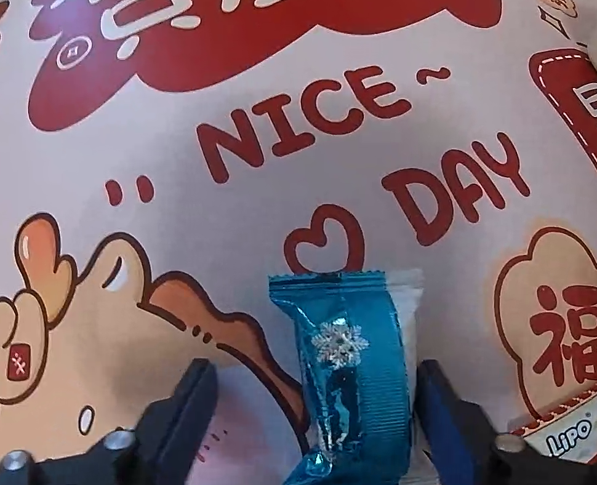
Work out how far point x=460, y=231 is from the camera's viewpoint. (in inches) A rough figure will do. Say it as you would aloud.
five inches
Where along the depth axis is point x=330, y=145, counting from the camera? (in inches) A rough figure will do. Say it as you would aloud.
six inches
Point x=111, y=408 vs point x=149, y=64, which is nearer the lens?
point x=111, y=408
Answer this for the image: point x=434, y=388 closer to the camera than point x=136, y=194? True or false?
true
Depth to point x=52, y=397, please. (in inches) A rough figure will do. Say it as you would aloud.
five inches
How long would a straight line from point x=330, y=145 to point x=149, y=64 be? (in inches) A rough figure will do. Say it as you would aloud.
four inches
